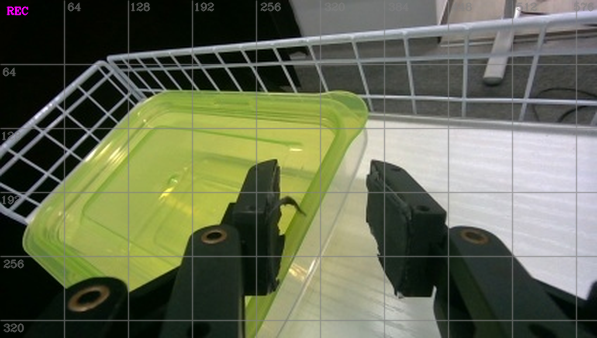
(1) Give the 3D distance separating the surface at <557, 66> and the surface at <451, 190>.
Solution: 126.5 cm
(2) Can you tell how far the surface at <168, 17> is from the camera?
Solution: 114.4 cm
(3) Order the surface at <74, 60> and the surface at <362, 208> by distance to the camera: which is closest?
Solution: the surface at <362, 208>
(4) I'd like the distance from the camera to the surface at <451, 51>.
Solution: 141.0 cm
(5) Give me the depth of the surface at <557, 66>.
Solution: 103.5 cm
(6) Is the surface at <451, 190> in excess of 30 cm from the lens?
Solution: no
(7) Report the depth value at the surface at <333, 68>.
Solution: 162.8 cm
